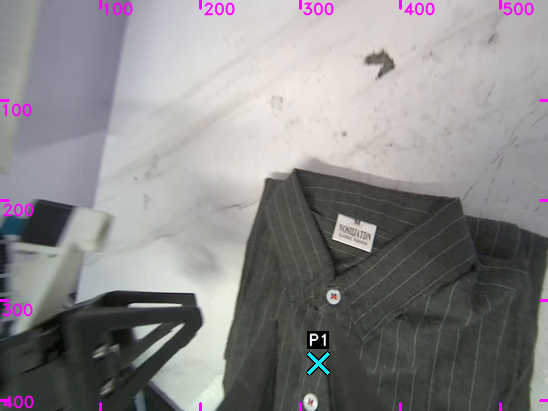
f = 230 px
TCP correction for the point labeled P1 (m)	right by 0.017, then down by 0.103
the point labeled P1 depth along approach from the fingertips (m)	0.046
